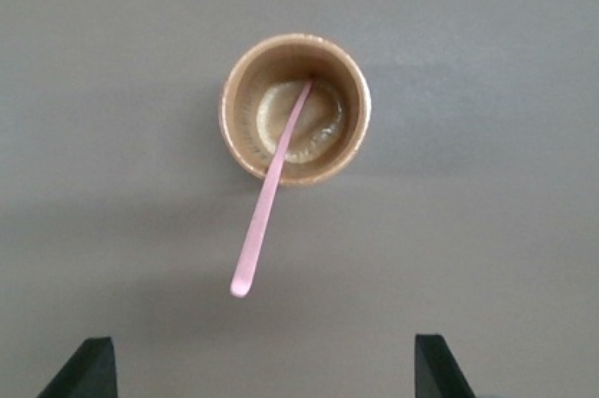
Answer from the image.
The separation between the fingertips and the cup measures 263 mm.
